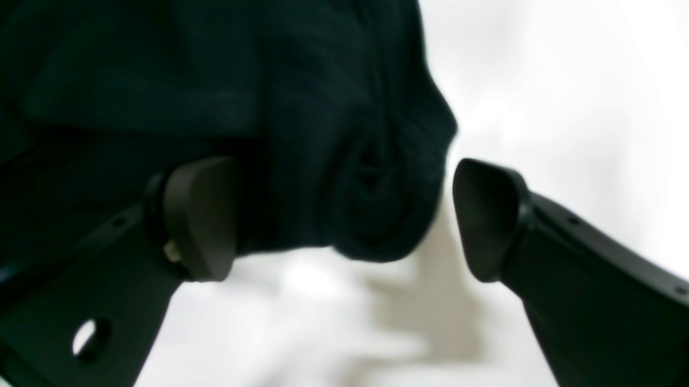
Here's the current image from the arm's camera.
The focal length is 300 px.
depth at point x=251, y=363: 6 inches
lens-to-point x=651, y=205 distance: 6 inches
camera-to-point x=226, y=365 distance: 6 inches
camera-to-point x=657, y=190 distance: 6 inches
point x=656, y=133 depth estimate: 6 inches
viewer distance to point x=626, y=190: 6 inches
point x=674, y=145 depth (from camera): 6 inches
